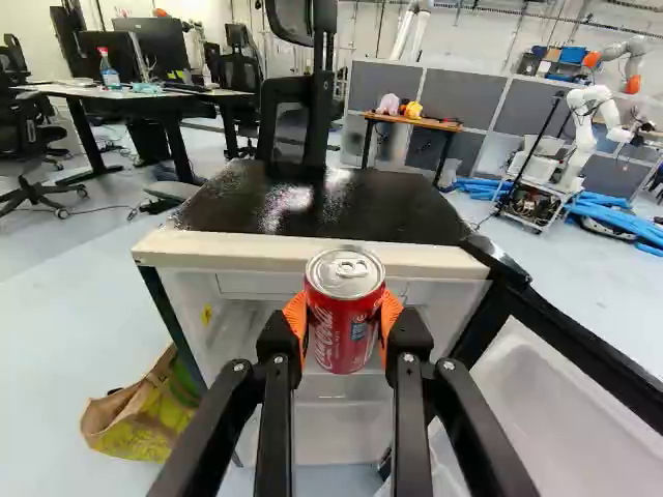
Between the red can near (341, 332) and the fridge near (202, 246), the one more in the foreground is the red can.
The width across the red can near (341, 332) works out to five centimetres.
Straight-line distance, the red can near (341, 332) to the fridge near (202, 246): twenty-one centimetres.
